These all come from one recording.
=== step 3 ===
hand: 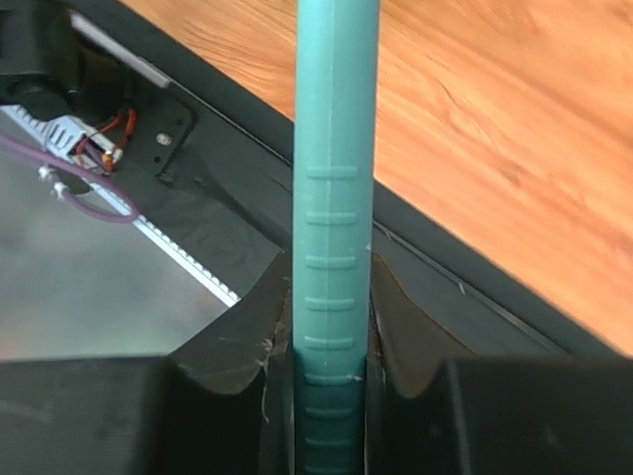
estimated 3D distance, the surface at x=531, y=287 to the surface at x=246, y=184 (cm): 24.7
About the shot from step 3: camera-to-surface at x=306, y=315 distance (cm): 8.7
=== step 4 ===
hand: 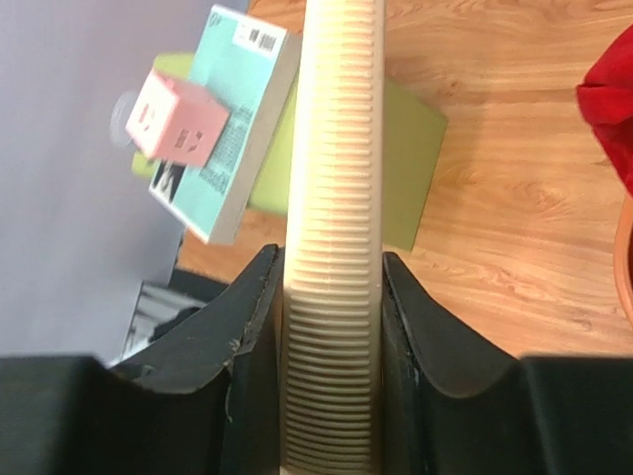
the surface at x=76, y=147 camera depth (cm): 83.8
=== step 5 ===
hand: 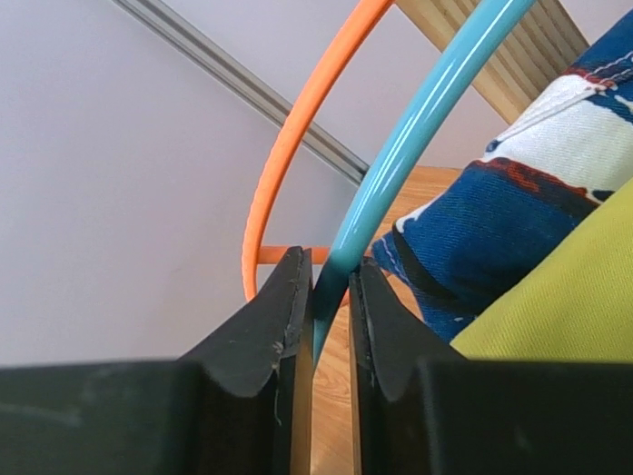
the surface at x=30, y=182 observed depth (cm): 72.4
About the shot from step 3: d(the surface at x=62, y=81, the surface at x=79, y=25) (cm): 18.7
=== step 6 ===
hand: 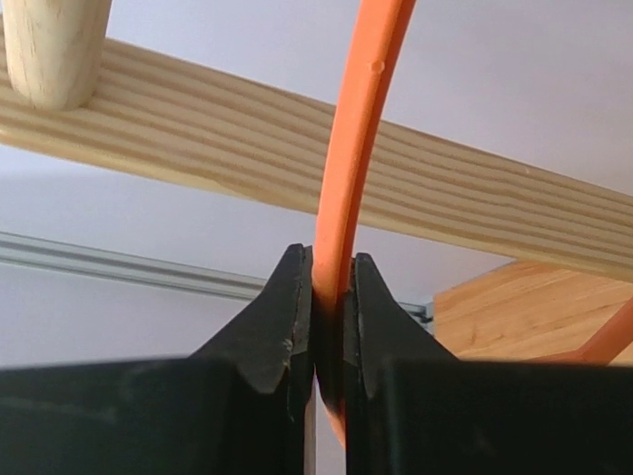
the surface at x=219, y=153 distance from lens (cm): 22.5
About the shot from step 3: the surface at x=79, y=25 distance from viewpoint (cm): 60.0
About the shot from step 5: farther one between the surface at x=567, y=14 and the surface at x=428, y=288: surface at x=567, y=14
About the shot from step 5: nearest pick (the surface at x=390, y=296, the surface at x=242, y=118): surface at x=390, y=296
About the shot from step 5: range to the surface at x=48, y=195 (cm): 73.9
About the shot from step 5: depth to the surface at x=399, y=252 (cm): 21.1
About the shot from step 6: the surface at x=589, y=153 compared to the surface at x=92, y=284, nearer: surface at x=589, y=153
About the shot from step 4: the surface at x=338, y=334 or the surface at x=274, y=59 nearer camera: surface at x=338, y=334
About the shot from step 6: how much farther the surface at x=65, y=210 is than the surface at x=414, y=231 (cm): 41.0
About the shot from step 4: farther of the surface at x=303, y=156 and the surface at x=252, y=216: surface at x=252, y=216
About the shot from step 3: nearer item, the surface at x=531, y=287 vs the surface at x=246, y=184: surface at x=531, y=287
